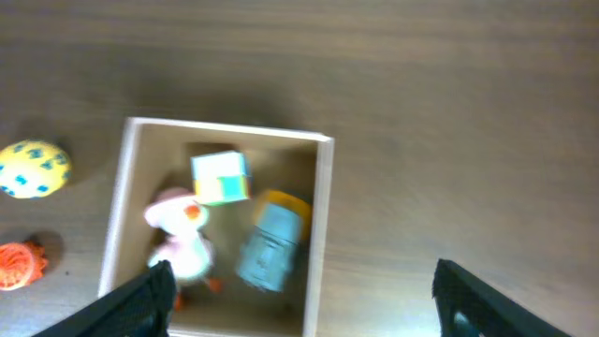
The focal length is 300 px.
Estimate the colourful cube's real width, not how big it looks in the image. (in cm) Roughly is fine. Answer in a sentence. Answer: The real-world width of the colourful cube is close to 6 centimetres.
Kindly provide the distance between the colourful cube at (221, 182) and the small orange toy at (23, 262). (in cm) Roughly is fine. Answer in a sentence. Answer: The small orange toy at (23, 262) lies at a distance from the colourful cube at (221, 182) of about 25 centimetres.
